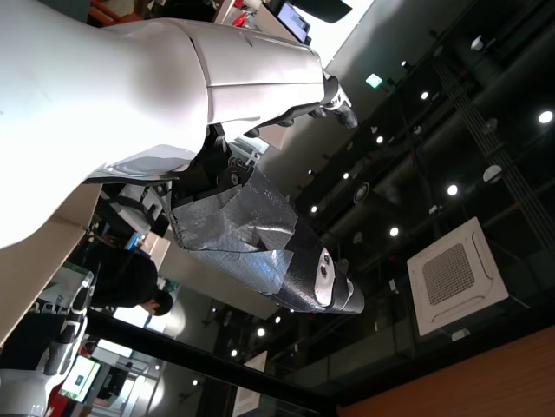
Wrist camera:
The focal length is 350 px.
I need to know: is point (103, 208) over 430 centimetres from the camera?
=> No
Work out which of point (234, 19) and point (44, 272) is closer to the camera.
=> Point (44, 272)
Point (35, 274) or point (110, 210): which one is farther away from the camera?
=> Point (110, 210)
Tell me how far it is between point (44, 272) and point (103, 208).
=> 154 centimetres
